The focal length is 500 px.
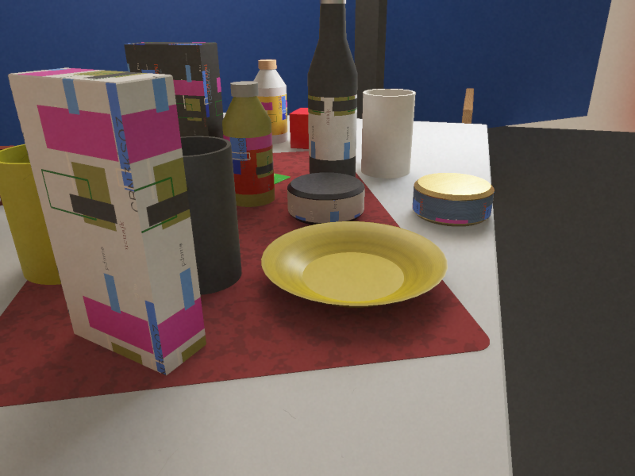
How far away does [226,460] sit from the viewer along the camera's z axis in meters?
0.251

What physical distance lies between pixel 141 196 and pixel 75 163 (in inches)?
1.87

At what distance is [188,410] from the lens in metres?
0.283

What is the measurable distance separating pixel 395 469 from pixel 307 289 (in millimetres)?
171

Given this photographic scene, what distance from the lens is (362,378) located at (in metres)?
0.306

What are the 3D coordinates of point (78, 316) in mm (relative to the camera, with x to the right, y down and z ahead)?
(-162, 53, 337)

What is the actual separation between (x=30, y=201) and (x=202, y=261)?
0.141m

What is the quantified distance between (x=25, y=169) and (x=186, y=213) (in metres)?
0.167

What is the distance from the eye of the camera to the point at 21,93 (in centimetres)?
27.7

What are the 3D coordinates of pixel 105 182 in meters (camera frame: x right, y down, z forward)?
(-0.114, -0.030, 0.268)

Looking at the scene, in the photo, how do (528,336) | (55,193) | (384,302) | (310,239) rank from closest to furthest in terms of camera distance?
(55,193) → (384,302) → (310,239) → (528,336)

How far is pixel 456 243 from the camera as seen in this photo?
48.1cm

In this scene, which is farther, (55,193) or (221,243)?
(221,243)

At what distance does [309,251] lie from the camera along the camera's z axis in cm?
44.9

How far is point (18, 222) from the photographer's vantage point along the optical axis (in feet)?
1.296

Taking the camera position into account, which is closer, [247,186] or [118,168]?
[118,168]

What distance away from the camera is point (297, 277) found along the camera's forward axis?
0.409m
